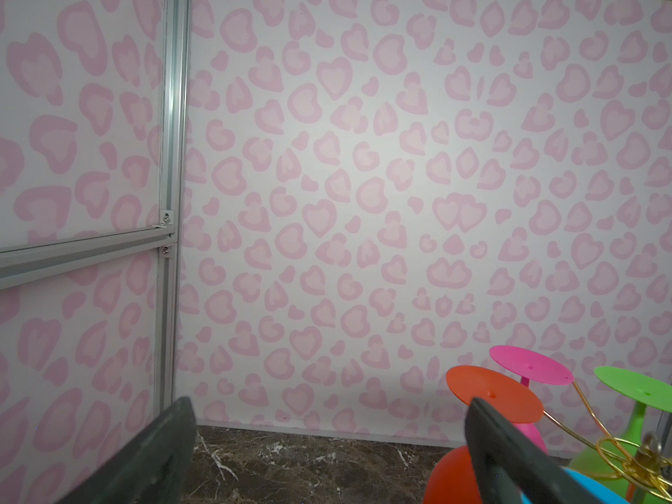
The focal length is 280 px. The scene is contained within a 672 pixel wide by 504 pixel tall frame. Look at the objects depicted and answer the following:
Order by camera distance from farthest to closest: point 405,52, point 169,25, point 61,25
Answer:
point 405,52 > point 169,25 > point 61,25

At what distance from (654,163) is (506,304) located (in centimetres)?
42.2

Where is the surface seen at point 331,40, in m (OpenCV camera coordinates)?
(-0.010, -0.393, 0.559)

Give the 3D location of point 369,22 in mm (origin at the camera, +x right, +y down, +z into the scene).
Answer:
(66, -425, 561)

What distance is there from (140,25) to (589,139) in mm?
883

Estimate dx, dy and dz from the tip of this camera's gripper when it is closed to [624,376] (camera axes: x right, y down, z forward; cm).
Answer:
(31.7, 7.5, 22.2)

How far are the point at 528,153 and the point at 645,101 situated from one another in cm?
25.7

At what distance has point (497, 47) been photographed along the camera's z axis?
588mm

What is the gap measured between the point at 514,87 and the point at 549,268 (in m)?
0.38

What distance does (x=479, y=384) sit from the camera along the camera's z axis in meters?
0.27

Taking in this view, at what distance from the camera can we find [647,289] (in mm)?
674

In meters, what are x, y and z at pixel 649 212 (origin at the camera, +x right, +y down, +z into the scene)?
(0.696, -0.082, 0.650)

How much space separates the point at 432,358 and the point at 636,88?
0.69 m

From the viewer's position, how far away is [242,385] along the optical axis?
2.101 ft

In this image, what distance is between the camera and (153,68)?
481 mm

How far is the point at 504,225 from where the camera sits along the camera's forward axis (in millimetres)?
639

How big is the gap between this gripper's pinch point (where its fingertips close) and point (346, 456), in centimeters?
60.2

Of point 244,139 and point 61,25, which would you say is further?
point 244,139

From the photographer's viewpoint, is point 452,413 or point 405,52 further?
point 452,413

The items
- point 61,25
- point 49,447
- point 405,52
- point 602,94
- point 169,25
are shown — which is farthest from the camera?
point 602,94

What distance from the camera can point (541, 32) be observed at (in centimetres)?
58.9

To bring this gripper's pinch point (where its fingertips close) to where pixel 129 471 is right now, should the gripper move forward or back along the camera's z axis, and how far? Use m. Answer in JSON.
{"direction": "back", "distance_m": 0.030}

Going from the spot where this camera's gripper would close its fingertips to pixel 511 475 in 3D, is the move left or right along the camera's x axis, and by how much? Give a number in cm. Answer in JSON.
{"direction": "right", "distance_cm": 4.8}

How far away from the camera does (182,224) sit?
0.58 m

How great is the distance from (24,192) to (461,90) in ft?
2.35

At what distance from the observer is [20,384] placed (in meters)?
0.31

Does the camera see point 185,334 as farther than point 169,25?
Yes
